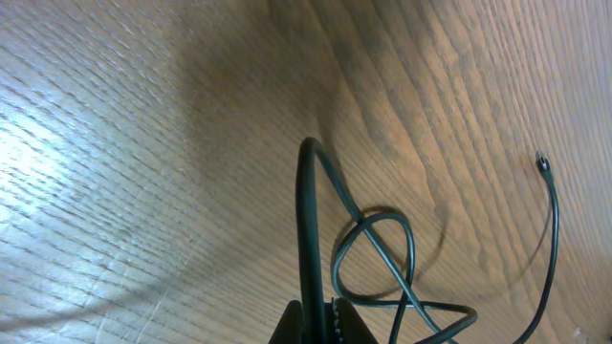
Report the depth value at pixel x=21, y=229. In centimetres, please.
12.0
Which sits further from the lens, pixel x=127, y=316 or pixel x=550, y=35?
pixel x=550, y=35
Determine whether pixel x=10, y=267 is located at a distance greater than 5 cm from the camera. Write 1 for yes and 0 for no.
1
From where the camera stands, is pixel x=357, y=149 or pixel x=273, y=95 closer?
pixel x=273, y=95
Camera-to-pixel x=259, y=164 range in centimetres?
15.5
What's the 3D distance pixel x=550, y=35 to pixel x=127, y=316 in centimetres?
31.7
